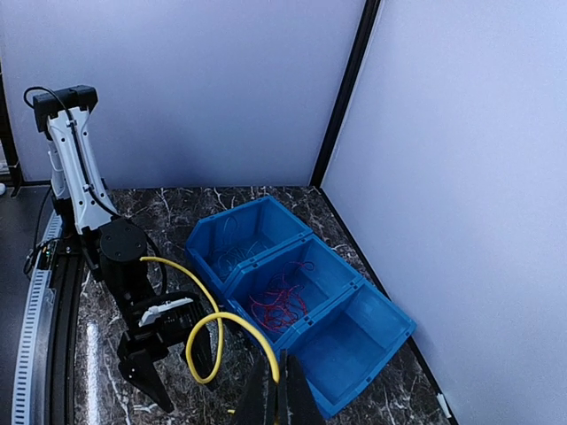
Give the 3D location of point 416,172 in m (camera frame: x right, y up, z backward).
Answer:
(0.328, 0.095, -0.648)

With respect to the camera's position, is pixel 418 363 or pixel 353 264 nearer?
pixel 418 363

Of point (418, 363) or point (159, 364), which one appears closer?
point (159, 364)

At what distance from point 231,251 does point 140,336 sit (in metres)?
0.43

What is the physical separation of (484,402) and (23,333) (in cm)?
93.0

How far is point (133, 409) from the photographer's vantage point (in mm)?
400

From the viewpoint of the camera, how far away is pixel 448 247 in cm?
56.4

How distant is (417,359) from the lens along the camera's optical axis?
1.951ft

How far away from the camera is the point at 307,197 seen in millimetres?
981

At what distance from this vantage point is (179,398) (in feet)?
1.44

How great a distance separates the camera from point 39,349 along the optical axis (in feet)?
1.35

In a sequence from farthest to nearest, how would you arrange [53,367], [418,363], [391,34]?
[391,34] > [418,363] > [53,367]

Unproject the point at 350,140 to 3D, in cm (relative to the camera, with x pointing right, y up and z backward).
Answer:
(23.1, 22.4, -89.9)

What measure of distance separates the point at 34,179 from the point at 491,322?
1.25m

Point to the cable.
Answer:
(209, 318)

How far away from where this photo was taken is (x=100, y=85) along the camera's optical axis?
0.66 metres

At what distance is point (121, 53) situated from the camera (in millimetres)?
625

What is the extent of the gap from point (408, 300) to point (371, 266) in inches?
6.56
